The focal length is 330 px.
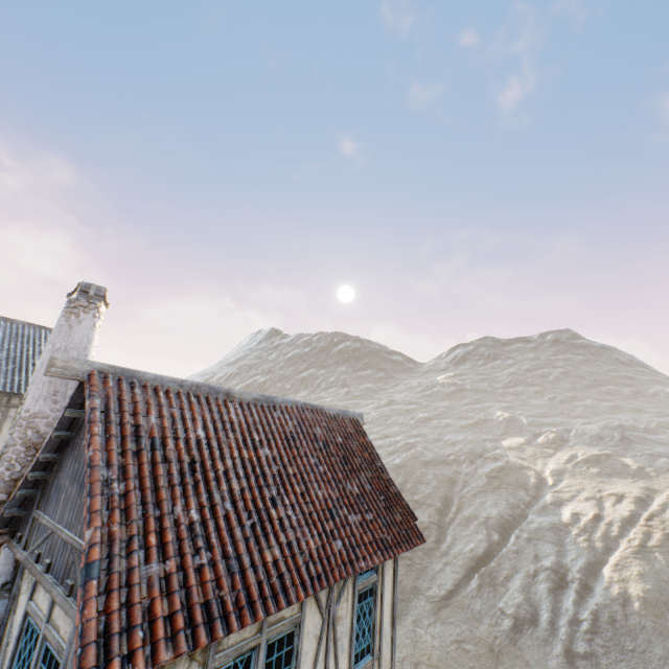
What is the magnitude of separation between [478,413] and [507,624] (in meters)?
45.2

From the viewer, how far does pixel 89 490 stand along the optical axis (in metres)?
4.08

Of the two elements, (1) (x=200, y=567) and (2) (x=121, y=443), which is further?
(2) (x=121, y=443)

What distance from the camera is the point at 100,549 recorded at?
12.2 feet

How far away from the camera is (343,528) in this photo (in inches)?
263

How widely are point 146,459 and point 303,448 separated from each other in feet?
11.6

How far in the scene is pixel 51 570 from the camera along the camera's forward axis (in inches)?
181

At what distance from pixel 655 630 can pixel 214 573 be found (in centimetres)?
2827

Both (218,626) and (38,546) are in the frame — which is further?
(38,546)

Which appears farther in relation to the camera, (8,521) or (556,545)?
(556,545)

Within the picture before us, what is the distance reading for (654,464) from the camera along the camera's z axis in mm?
36938

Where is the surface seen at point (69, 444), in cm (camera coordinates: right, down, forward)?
(-438, 182, 553)

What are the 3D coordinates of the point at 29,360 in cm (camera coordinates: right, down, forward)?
(-1171, 98, 1285)

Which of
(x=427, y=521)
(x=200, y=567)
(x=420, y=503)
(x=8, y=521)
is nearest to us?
(x=200, y=567)

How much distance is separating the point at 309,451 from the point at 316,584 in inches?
112

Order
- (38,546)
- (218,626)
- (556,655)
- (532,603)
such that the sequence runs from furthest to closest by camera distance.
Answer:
(532,603) > (556,655) > (38,546) > (218,626)

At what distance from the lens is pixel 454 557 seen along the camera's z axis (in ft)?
88.0

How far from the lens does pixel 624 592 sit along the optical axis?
2130 centimetres

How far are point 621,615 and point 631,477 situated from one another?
20515 millimetres

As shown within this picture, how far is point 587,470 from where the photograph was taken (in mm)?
37469

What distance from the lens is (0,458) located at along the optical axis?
6184 mm

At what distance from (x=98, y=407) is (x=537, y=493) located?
41.6 metres

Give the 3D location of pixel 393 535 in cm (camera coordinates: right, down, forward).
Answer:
(135, 462, 767)
